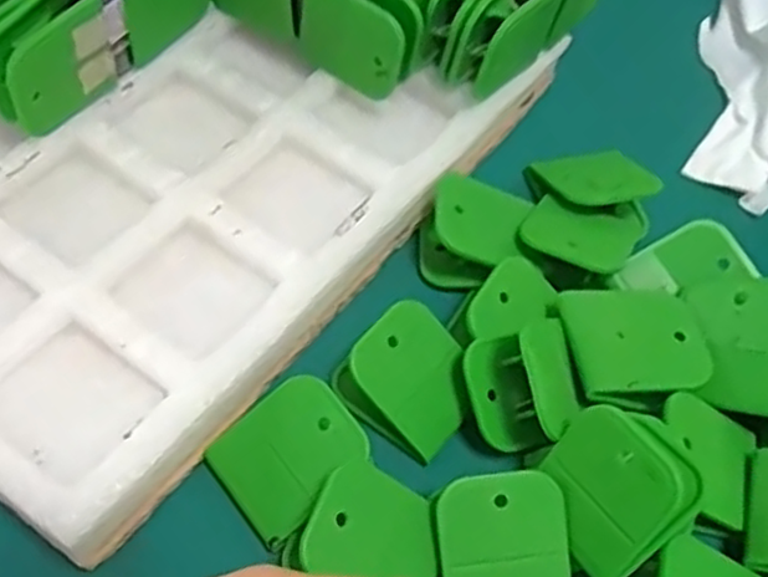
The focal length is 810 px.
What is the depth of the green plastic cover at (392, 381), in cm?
33.4
